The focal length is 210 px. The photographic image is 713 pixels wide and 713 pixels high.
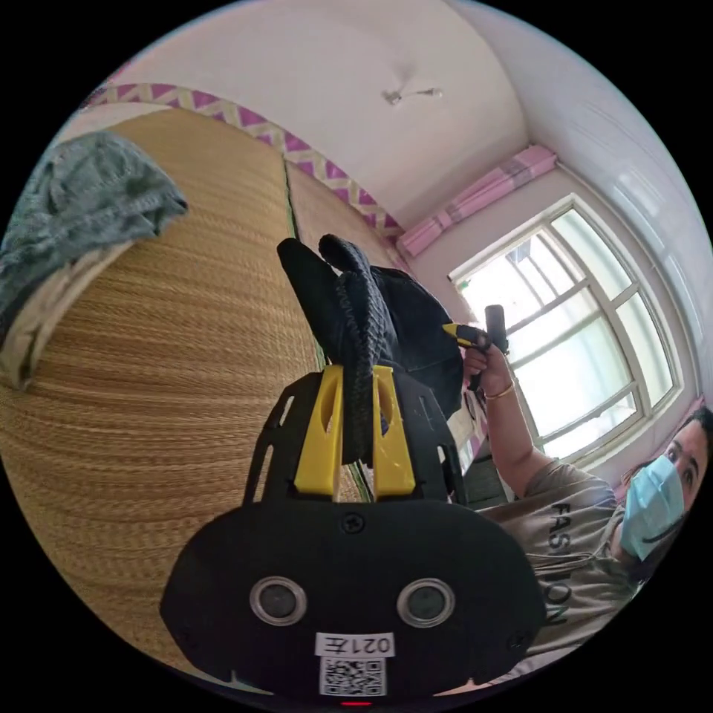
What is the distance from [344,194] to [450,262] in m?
1.781

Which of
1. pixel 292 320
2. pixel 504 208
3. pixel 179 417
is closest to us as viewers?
pixel 179 417

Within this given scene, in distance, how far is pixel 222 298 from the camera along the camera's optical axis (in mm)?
405

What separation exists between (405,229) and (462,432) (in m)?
3.223

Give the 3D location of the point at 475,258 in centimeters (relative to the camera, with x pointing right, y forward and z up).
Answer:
(170.6, 252.9, 152.8)

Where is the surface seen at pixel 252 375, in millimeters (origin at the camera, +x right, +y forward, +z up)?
(-214, 392, -24)

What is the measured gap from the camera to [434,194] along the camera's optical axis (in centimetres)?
248.4

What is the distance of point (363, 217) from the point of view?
2530 mm

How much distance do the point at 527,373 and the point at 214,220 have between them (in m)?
3.292

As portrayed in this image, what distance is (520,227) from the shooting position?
205.2 centimetres

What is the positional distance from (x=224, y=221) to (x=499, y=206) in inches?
140.50

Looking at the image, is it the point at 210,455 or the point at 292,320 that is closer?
the point at 210,455

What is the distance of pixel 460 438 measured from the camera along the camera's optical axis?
1188 mm

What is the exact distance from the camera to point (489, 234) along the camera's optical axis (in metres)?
2.325

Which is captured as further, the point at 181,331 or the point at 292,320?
the point at 292,320

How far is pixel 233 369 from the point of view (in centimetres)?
36.6

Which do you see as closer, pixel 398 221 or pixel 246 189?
pixel 246 189

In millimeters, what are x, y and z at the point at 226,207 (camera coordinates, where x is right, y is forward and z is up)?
(-471, 536, 560)

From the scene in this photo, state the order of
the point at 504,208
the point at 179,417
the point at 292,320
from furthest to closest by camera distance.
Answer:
the point at 504,208 → the point at 292,320 → the point at 179,417

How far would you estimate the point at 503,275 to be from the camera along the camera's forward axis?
2.468m

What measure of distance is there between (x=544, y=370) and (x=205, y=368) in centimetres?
325.2

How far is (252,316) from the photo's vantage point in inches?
17.87

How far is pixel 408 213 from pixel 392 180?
64.6cm
